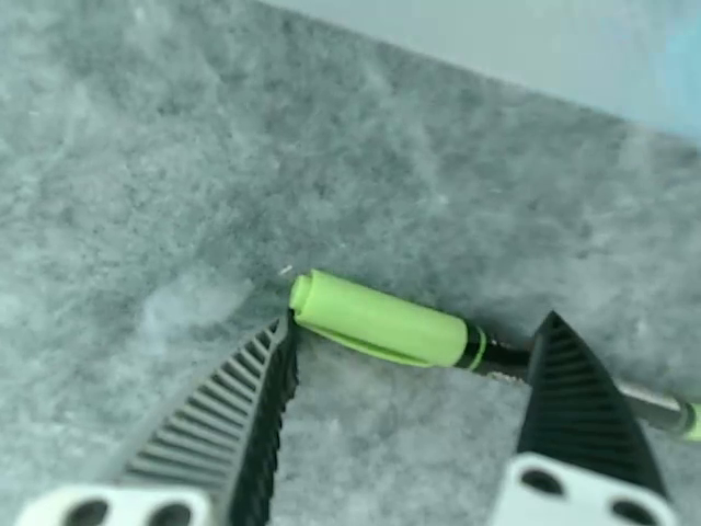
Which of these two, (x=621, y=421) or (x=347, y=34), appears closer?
(x=621, y=421)

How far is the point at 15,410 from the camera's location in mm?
125

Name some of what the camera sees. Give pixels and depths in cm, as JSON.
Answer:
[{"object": "green pen", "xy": [378, 320], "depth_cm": 12.0}, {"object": "tabletop", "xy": [165, 164], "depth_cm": 11.6}]

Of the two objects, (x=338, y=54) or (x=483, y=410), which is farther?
(x=483, y=410)

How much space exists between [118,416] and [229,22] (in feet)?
0.335

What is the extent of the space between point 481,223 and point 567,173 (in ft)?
0.083

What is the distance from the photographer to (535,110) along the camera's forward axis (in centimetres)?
12.2

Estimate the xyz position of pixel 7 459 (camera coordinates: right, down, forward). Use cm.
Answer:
(-9.0, 5.1, 13.0)

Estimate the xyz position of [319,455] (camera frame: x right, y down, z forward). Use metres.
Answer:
(-0.009, 0.054, 0.141)

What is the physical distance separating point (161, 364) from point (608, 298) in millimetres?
122

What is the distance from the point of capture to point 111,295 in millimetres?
122

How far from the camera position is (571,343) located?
0.111 meters

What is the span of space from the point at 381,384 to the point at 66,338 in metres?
0.082

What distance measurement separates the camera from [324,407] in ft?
0.450

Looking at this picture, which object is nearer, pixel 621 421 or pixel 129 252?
pixel 621 421

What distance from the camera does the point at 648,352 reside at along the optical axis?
0.471 ft

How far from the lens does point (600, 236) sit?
13.3cm

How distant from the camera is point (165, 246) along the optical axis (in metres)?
0.121
